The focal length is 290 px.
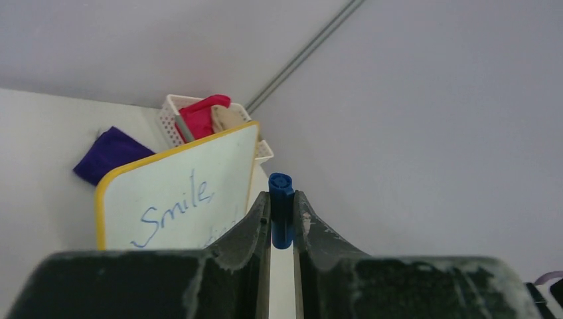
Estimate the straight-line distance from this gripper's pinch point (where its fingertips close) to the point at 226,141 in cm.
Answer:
32.1

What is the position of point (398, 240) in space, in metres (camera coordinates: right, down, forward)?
(0.316, 0.226, 0.808)

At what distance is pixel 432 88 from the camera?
29.47 inches

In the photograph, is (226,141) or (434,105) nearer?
(226,141)

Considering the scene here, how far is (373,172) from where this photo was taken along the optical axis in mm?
836

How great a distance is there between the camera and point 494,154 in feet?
2.25

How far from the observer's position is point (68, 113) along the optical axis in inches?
21.71

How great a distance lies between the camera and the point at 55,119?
0.53 meters

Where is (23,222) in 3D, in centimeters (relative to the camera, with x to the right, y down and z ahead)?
(-37.0, 8.8, 40.0)

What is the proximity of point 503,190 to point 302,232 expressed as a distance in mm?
784

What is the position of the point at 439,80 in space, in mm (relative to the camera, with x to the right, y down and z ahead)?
(399, -207, 740)

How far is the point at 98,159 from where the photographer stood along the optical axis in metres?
0.51

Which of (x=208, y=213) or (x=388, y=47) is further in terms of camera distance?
(x=388, y=47)

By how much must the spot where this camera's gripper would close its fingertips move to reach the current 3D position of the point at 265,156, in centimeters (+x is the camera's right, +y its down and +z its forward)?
(-5.8, -3.0, 70.5)

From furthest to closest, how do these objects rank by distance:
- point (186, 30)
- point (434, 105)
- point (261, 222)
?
point (434, 105), point (186, 30), point (261, 222)

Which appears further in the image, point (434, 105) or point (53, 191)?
point (434, 105)

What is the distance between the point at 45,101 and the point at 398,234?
87.8cm

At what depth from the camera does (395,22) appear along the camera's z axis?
790 millimetres

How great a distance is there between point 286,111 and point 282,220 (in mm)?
852

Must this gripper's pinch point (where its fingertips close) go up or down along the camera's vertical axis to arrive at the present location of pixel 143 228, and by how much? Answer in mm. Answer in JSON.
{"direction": "down", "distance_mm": 59}

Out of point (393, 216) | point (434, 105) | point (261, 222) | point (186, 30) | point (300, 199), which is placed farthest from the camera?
point (393, 216)

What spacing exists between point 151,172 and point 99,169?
0.891ft

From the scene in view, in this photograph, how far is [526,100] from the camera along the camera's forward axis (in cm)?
65.2

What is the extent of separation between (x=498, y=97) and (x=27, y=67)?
98.0 centimetres

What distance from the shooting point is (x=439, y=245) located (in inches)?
29.78

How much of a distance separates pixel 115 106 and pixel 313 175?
58.0cm

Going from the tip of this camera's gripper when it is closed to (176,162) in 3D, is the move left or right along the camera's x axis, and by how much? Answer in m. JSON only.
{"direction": "left", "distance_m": 0.132}
